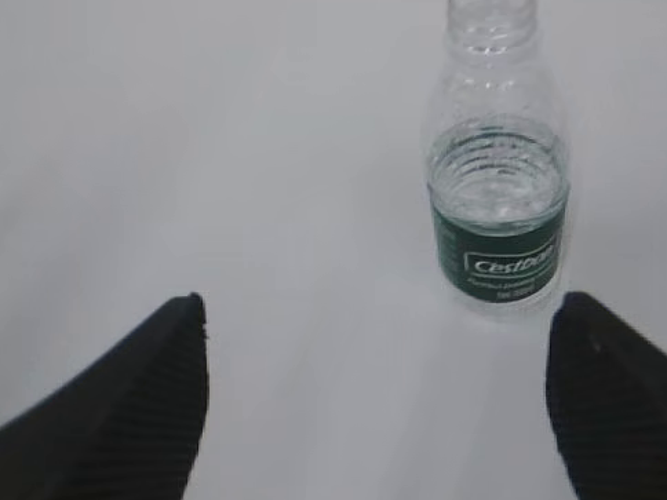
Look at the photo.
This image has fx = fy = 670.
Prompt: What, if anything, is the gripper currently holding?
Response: The gripper is not holding anything.

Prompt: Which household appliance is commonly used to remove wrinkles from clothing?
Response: A clothes iron

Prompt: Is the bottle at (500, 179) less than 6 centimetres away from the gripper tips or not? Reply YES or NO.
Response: NO

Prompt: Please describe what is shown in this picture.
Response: The picture shows a clear plastic bottle with a green label, partly filled with clear liquid, standing on a plain pale surface, with two dark gripper fingers visible at the lower corners.

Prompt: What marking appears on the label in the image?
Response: The label bears the brand name "Cestbon" in white lettering.

